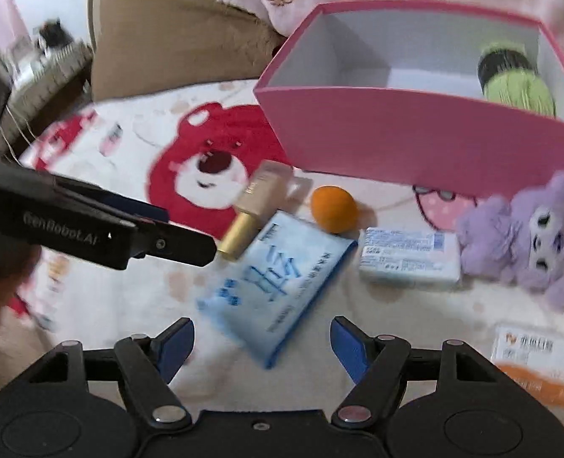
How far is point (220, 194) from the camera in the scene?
353 mm

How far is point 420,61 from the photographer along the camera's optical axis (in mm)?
343

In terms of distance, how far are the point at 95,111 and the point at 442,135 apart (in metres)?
0.78

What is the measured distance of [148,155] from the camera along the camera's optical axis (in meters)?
0.45

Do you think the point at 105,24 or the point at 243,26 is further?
the point at 105,24

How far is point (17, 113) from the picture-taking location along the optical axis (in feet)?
2.97

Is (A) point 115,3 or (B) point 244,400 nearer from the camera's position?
(B) point 244,400

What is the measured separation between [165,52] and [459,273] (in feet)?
1.94

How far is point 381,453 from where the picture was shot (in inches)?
1.74

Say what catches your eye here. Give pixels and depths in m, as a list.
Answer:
- pack (277, 280): 0.256 m

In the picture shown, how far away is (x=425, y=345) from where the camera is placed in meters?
0.20

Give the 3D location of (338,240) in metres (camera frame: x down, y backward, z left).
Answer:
(0.010, -0.271, -0.049)

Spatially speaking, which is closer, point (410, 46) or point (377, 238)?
point (377, 238)

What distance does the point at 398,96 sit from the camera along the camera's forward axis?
19.9cm

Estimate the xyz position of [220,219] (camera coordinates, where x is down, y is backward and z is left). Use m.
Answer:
(-0.011, -0.331, 0.065)

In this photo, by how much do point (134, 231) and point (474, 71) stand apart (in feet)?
1.36

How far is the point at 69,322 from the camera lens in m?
0.30

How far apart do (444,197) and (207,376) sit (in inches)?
10.24
